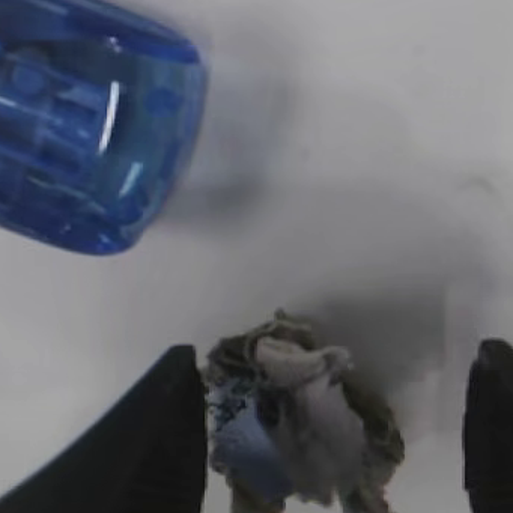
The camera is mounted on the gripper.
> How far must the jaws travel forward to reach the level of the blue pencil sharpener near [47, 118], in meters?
0.008
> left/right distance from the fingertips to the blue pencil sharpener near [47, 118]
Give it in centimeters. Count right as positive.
-4.2
